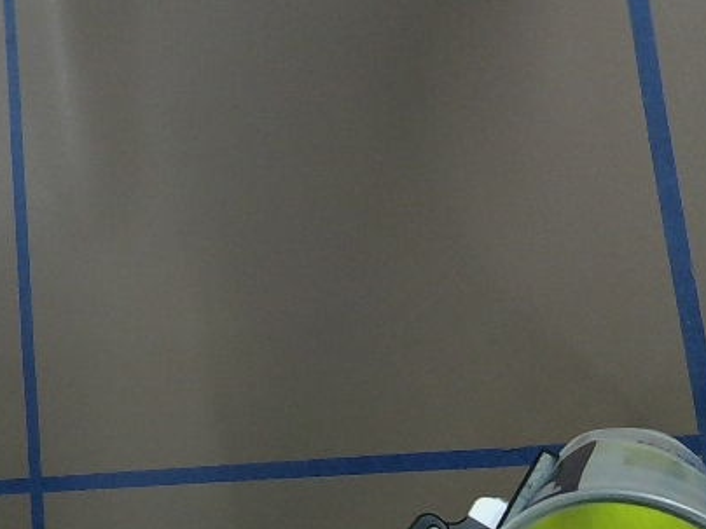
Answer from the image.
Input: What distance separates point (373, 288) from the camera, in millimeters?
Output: 453 millimeters
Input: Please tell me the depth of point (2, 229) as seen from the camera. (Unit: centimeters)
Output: 53.9 centimeters
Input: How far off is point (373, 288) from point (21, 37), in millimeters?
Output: 309 millimeters
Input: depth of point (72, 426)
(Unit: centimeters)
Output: 50.5 centimeters
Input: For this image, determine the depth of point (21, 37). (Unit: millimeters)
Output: 551 millimeters
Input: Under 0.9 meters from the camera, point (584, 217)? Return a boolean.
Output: True
